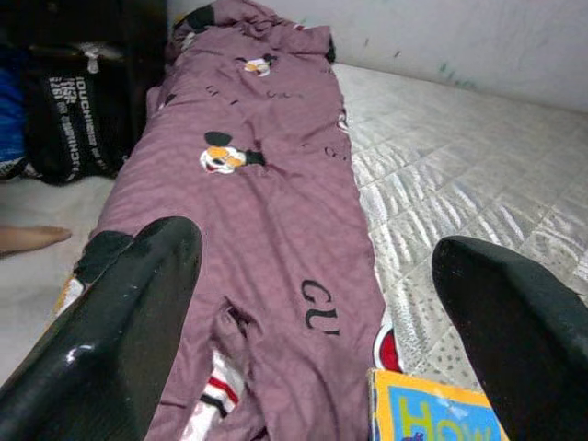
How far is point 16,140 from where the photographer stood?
1.10 metres

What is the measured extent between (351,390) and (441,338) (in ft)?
0.61

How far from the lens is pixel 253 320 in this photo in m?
0.35

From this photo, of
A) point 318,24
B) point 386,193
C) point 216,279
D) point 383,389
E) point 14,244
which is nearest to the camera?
point 383,389

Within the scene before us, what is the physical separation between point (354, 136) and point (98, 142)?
2.448ft

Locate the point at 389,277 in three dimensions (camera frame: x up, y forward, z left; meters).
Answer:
(-0.087, 0.569, -0.147)

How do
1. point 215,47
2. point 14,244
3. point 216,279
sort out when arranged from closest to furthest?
point 216,279 < point 14,244 < point 215,47

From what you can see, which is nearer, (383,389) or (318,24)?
(383,389)

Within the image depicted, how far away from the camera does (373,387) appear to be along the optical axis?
401 millimetres

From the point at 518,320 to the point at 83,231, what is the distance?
112.1 centimetres

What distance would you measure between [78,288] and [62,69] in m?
0.78

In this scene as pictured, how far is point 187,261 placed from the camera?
0.303ft

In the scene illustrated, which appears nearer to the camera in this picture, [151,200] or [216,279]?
[216,279]

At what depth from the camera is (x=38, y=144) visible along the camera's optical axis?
42.15 inches

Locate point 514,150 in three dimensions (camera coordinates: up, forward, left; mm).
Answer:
(197, 1038, -623)

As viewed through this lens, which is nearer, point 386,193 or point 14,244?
point 386,193

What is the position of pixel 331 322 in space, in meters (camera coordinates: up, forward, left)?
(-0.123, 0.449, -0.046)

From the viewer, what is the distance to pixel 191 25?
1144 mm

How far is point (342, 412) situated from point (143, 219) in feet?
1.22

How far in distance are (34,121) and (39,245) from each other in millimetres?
364

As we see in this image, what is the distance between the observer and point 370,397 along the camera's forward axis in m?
0.39

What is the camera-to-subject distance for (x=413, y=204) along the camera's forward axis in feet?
2.39

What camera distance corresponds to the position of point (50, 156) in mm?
1074
